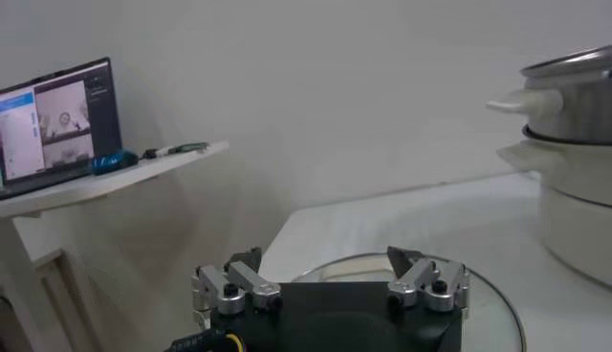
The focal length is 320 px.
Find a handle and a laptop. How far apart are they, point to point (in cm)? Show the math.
Handle: at (538, 102), depth ≈ 29.9 cm
Laptop: at (58, 109), depth ≈ 74.7 cm
Difference across the image ≈ 82.8 cm
Depth difference = 74.7 - 29.9 = 44.8 cm
Distance = √(difference across the image² + depth difference²) = √(82.8² + 44.8²) = 94.1 cm
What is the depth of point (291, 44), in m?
0.697
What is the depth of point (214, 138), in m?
0.798
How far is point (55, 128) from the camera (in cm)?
74.7
